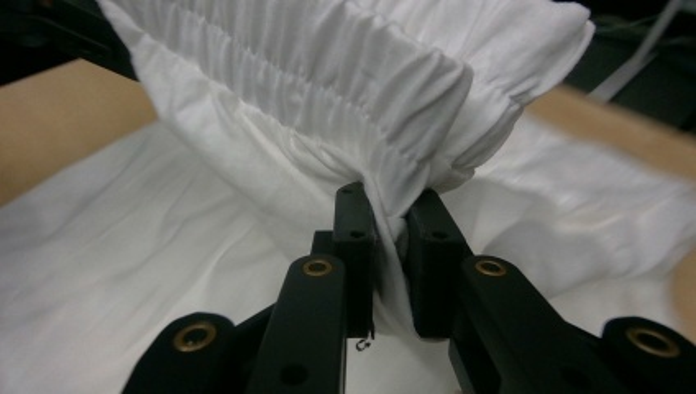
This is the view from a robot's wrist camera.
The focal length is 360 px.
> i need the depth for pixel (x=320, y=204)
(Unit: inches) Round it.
Pixel (x=320, y=204) sits about 5 in away.
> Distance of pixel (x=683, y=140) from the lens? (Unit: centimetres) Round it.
Depth: 33 cm.
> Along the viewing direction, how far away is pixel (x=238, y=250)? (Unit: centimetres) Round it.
I'd say 27 cm.
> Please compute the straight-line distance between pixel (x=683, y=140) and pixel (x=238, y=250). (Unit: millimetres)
Around 414 mm.
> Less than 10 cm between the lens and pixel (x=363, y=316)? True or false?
True
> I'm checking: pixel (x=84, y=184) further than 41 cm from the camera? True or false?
False
